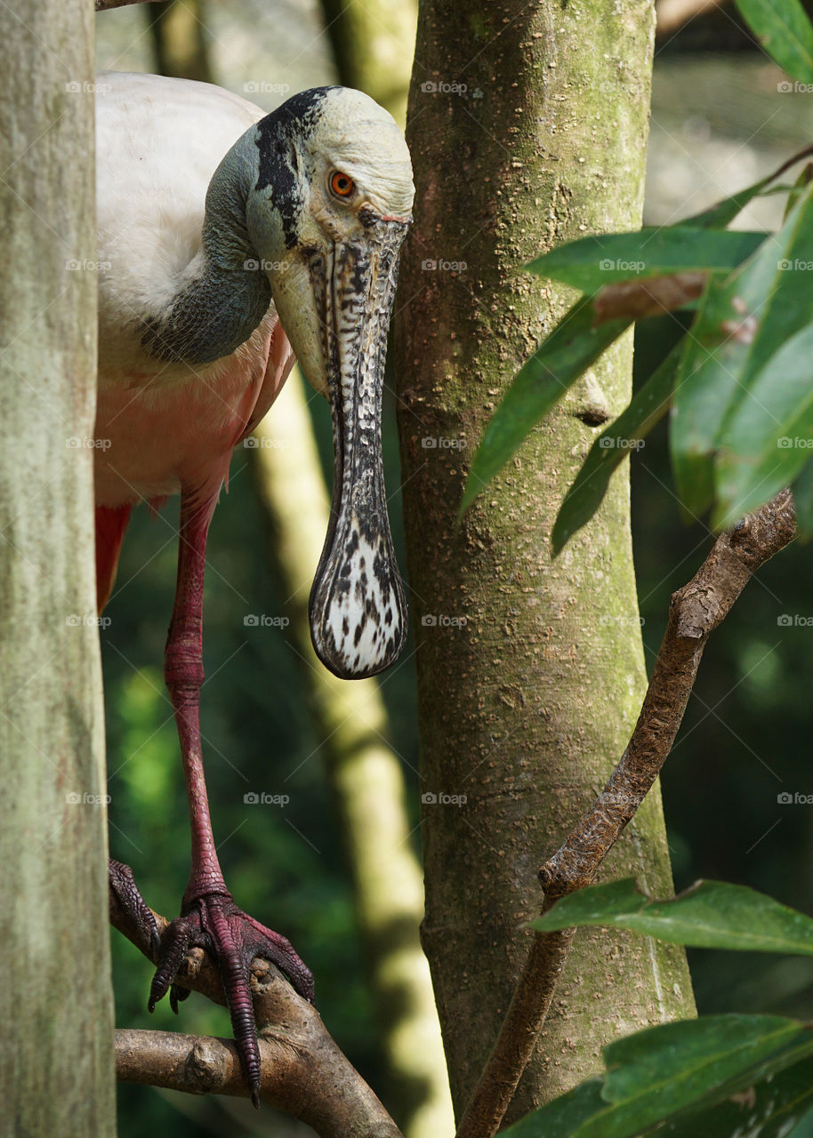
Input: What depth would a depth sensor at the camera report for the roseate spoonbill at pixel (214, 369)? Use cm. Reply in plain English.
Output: In camera coordinates, the roseate spoonbill at pixel (214, 369) has a depth of 77.9 cm.
